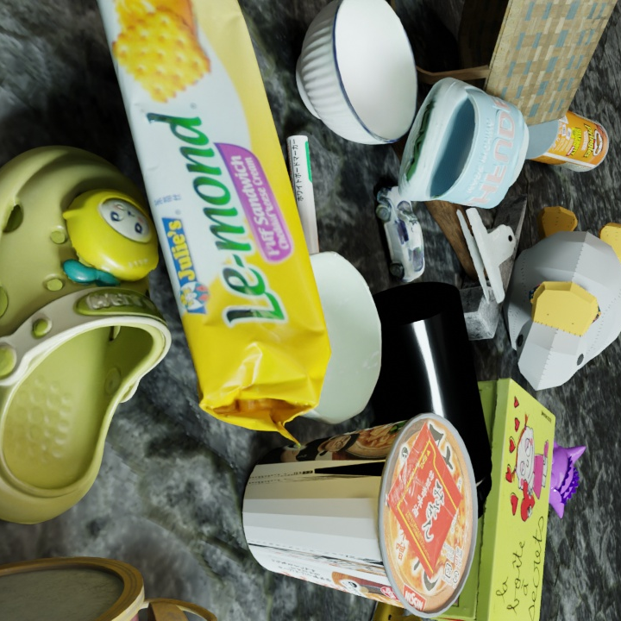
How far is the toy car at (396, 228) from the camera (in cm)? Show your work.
Edge pixels: (388, 187), (413, 281)
Real span parallel to the image plane: about 8.9 cm
Span in pixels = sqrt((413 - 388)^2 + (281 - 187)^2) = 97 px
Focal length: about 790 px
Depth = focal length * real span / span in pixels = 790 * 8.9 / 97 = 72.5 cm
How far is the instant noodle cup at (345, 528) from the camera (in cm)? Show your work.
Edge pixels: (242, 515), (478, 515)
Real span parallel to the image plane: about 15.7 cm
Span in pixels = 478 - 242 = 236 px
Depth = focal length * real span / span in pixels = 790 * 15.7 / 236 = 52.6 cm
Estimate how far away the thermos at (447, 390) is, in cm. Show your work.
Edge pixels: (438, 282), (480, 515)
Real span parallel to the image plane: about 19.6 cm
Span in pixels = sqrt((480 - 438)^2 + (515 - 282)^2) = 237 px
Depth = focal length * real span / span in pixels = 790 * 19.6 / 237 = 65.3 cm
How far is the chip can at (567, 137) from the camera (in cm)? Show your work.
Edge pixels: (529, 141), (609, 141)
Real span parallel to the image plane: about 10.6 cm
Span in pixels = 609 - 529 = 80 px
Depth = focal length * real span / span in pixels = 790 * 10.6 / 80 = 104.7 cm
